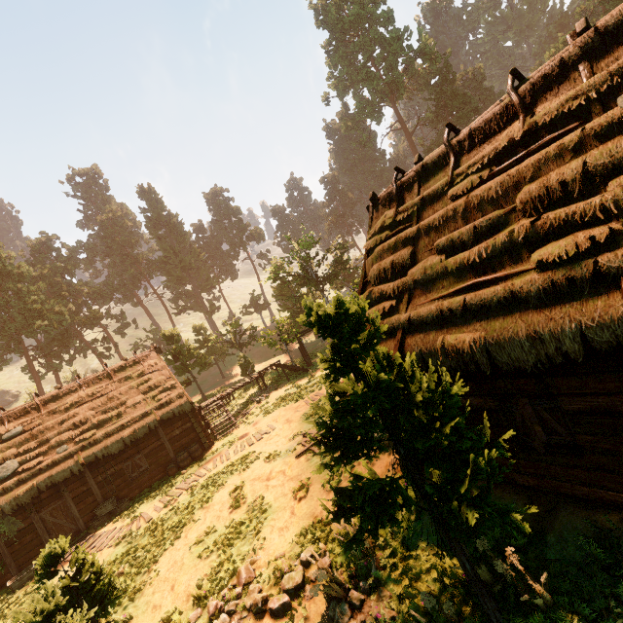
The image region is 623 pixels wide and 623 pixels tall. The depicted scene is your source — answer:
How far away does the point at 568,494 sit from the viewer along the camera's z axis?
591 cm

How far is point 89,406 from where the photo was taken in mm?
19438

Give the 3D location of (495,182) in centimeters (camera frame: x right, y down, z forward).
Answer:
(389, -272, 657)

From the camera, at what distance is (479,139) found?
7.68 metres

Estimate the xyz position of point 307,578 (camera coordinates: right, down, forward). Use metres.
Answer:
(-0.11, 6.92, 8.06)

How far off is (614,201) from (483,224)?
84.0 inches

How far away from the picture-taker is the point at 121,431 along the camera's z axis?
723 inches

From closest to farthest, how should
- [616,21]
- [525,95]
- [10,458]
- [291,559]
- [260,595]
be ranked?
[616,21] → [525,95] → [260,595] → [291,559] → [10,458]

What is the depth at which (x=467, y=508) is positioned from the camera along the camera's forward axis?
4055 mm

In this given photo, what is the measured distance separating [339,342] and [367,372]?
1452mm

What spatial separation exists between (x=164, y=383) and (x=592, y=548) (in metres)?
21.8

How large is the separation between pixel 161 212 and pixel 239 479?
54.3 meters

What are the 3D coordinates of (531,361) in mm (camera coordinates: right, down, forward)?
(3609, 824, 5121)

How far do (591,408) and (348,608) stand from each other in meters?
6.36

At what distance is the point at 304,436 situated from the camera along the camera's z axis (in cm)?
1477

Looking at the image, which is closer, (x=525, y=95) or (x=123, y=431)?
(x=525, y=95)

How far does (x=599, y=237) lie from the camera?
4.48 metres

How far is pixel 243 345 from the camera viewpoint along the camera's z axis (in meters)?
38.9

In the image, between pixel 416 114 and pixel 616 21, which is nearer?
pixel 616 21

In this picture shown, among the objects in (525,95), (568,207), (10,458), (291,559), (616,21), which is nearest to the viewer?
(568,207)

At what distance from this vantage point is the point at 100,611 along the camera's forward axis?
25.3 feet

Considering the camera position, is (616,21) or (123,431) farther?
(123,431)

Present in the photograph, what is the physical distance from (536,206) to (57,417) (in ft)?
82.2
